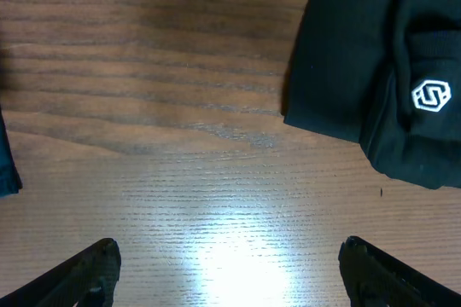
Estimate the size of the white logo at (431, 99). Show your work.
Actual size ~ 1.7 cm
Edges: (431, 80), (431, 111)
Size in the image = 111 - 80 = 31 px
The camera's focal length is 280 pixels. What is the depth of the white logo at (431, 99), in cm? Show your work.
Depth = focal length * actual size / size in the image = 280 * 1.7 / 31 = 15.4 cm
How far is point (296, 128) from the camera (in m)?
0.187
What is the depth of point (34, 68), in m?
0.170
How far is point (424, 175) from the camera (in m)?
0.170
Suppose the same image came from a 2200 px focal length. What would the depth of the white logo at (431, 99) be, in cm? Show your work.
Depth = focal length * actual size / size in the image = 2200 * 1.7 / 31 = 120.6 cm
